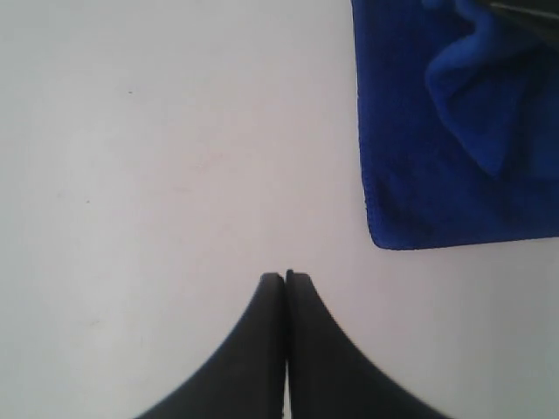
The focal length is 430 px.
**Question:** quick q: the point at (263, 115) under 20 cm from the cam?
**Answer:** No

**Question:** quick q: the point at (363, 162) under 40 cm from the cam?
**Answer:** Yes

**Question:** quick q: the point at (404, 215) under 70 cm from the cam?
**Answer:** Yes

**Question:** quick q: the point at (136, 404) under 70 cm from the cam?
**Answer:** Yes

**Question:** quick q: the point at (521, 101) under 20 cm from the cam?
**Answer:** No

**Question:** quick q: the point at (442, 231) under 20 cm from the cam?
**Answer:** No

